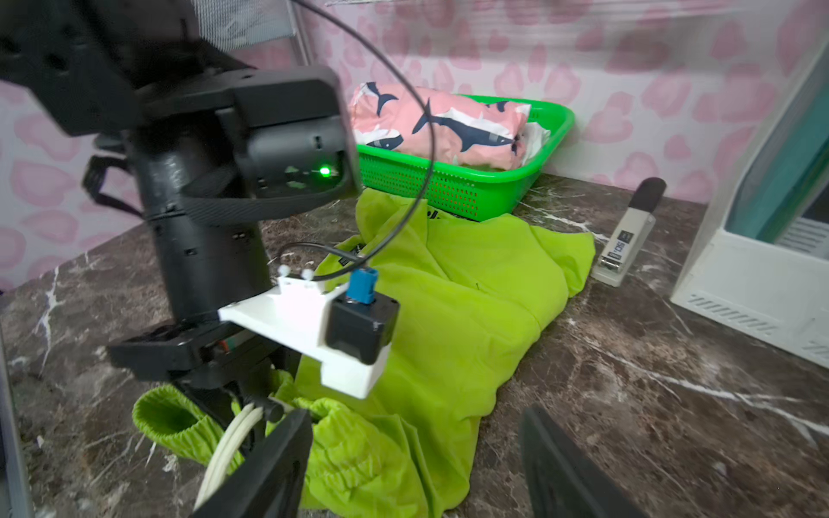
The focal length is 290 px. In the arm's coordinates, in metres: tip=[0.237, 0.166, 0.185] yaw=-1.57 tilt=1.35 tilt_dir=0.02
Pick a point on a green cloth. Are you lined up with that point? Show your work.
Green cloth: at (459, 331)
Where the gripper would land if lowered straight down: below the picture
Gap right in the picture ≈ 0.027 m
Gap up in the picture ≈ 0.123 m
Picture right, in the arm's axes = (cos(yaw), sin(yaw)) = (cos(-1.57), sin(-1.57)) = (0.001, -1.000)
Picture up, in the arm's axes = (-sin(yaw), cos(yaw)) = (1.000, 0.001)
Move = gap right × picture right + gap up × picture up = 0.027 × (0.001, -1.000) + 0.123 × (1.000, 0.001) = (0.123, -0.027) m
Goal = tip + move = (0.237, 0.166) + (0.123, -0.027) = (0.360, 0.139) m
Distance to move = √(0.123² + (-0.027)²) = 0.126 m
Lined up (within 0.02 m)? 0.126 ≥ 0.02, so no
